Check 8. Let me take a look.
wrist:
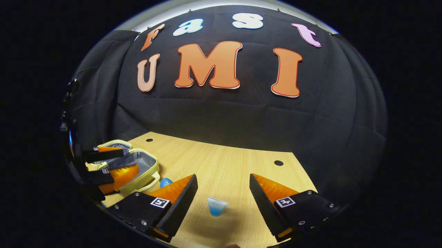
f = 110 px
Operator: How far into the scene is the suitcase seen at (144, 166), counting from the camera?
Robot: 388 mm
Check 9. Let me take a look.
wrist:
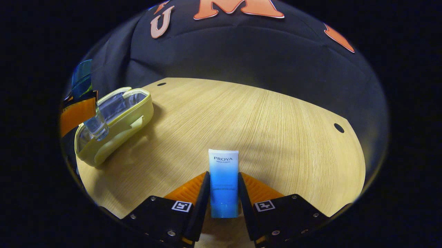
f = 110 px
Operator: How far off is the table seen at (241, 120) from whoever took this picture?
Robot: 260 mm
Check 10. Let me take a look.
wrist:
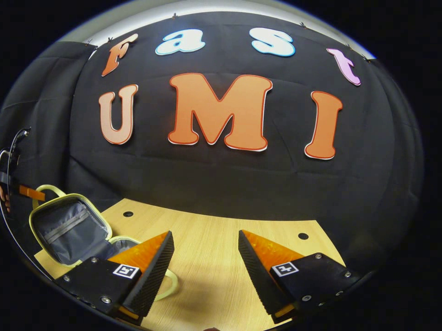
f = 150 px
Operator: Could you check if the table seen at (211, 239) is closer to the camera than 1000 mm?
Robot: yes
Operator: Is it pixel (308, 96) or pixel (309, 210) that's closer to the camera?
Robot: pixel (308, 96)
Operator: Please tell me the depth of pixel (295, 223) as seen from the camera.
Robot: 617 mm
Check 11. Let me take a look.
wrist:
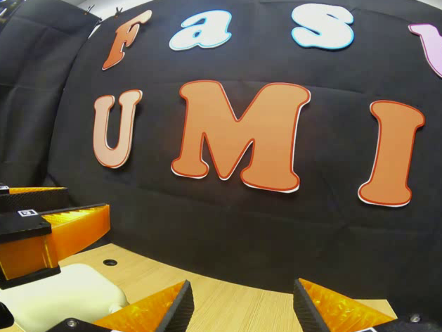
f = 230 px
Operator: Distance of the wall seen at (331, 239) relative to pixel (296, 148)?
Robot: 277 mm
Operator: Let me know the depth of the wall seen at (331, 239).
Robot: 496 mm
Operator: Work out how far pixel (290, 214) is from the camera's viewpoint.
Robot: 528 mm
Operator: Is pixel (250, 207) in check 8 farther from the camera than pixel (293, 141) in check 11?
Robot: no
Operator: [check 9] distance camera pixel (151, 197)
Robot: 64 mm
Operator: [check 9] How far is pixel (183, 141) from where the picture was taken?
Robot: 213 mm
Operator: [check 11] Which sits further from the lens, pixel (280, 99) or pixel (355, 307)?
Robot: pixel (280, 99)
